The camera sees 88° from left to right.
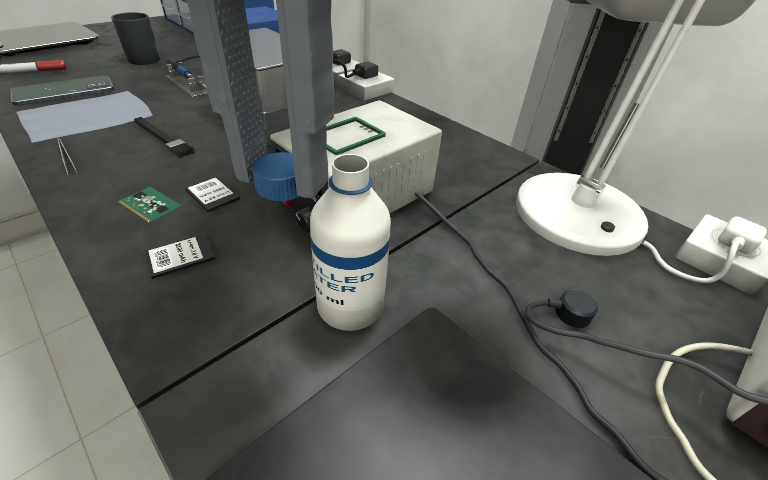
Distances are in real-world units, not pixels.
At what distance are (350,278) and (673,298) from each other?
370mm

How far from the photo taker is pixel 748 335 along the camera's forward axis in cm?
41.1

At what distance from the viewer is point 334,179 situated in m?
0.30

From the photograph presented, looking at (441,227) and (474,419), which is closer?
(474,419)

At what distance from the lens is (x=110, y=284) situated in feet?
1.36

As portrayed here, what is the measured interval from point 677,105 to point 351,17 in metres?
1.51

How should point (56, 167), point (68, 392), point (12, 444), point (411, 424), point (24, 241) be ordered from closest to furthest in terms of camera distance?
point (411, 424)
point (56, 167)
point (12, 444)
point (68, 392)
point (24, 241)

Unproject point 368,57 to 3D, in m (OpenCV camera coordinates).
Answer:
(-0.085, -0.998, 2.177)

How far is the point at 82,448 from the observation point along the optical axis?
0.98 m

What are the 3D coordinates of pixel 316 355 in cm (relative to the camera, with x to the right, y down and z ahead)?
(-6.2, 10.6, 36.6)

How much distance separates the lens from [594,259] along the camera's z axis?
0.49 m

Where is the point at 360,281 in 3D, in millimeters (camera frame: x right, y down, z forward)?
(-20, 35, 339)

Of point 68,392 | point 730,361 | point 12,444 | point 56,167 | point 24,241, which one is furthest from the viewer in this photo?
point 24,241

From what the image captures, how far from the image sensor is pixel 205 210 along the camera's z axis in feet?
1.69

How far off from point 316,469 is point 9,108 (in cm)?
84.2

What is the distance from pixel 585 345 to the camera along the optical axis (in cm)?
39.1

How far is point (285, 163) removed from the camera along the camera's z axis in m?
0.25

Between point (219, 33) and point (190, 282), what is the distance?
29.7 centimetres

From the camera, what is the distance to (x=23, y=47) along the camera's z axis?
88.4 centimetres

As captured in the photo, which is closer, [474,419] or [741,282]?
[474,419]

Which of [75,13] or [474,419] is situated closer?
[474,419]

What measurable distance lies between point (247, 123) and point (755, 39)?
1449 millimetres

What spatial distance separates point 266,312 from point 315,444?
0.15 meters
